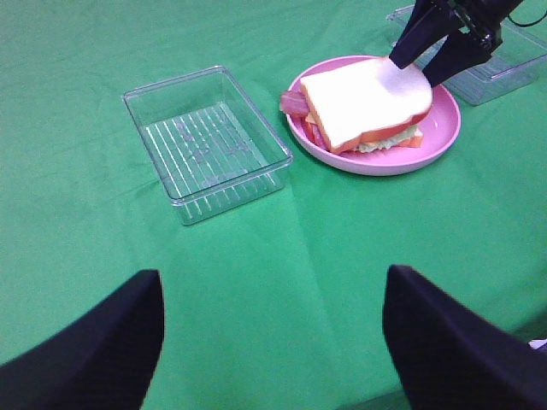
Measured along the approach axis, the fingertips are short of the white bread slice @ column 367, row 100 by 39.1 cm.
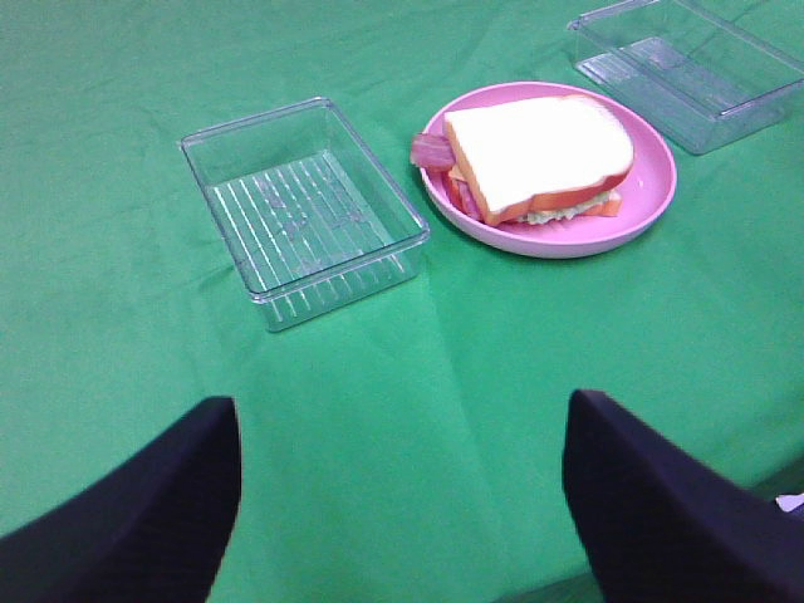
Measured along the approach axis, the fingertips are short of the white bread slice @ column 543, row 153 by 38.7 cm.
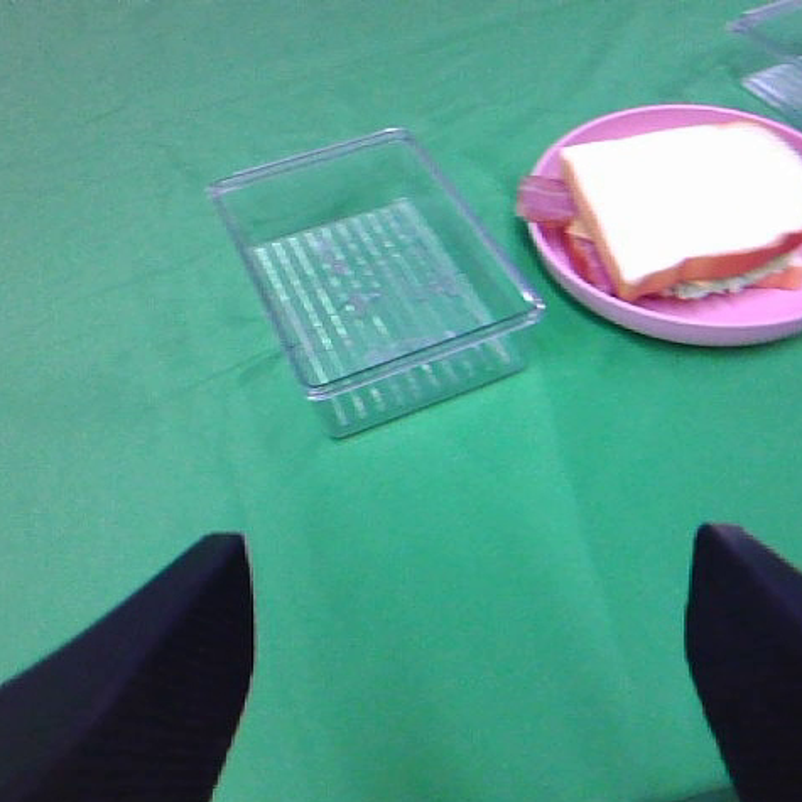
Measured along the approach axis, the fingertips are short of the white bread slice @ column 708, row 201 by 38.2 cm.
